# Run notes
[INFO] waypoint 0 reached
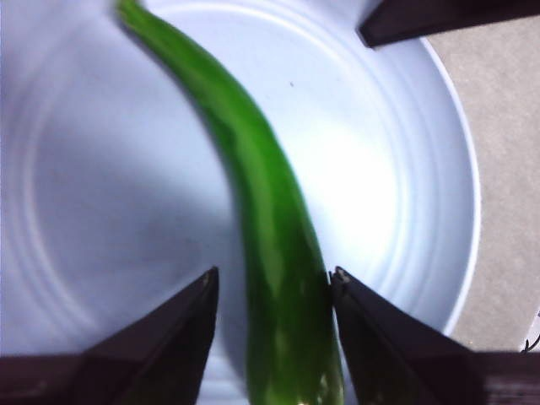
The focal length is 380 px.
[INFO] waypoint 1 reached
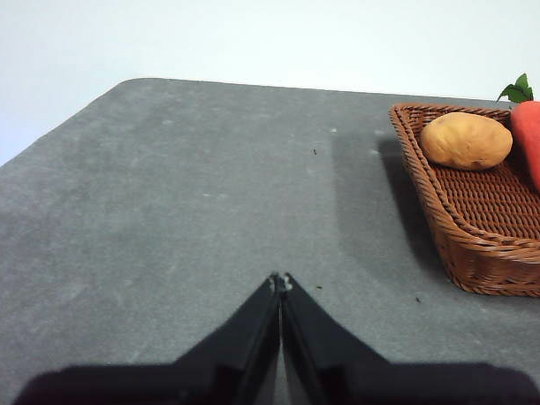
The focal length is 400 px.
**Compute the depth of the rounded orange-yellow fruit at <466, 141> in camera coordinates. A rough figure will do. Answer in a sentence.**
Seen from the camera, the rounded orange-yellow fruit at <466, 141> lies at a depth of 421 mm.

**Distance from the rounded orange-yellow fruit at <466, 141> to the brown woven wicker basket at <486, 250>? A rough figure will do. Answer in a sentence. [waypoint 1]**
The estimated distance from the rounded orange-yellow fruit at <466, 141> to the brown woven wicker basket at <486, 250> is 208 mm.

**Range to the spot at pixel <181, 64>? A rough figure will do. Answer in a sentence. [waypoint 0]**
Along the camera's viewing axis, the spot at pixel <181, 64> is 220 mm out.

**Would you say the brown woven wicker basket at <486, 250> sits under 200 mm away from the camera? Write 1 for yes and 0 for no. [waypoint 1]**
0

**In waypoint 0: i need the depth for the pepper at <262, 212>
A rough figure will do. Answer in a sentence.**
The pepper at <262, 212> sits 193 mm from the camera.

